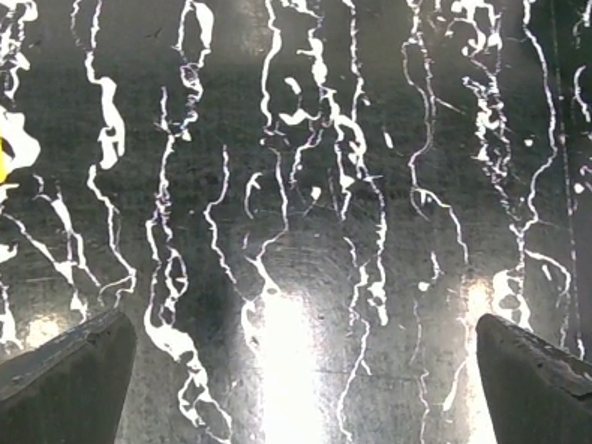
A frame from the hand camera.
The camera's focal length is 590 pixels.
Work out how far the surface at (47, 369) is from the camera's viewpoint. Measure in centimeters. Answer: About 10.0 centimeters
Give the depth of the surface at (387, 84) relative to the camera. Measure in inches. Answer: About 14.9 inches
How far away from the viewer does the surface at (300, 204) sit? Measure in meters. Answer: About 0.357 meters
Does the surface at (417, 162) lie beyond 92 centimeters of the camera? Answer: Nope
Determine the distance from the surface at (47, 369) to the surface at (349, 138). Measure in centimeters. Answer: About 29.0 centimeters
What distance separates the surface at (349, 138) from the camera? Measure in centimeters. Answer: About 36.9 centimeters
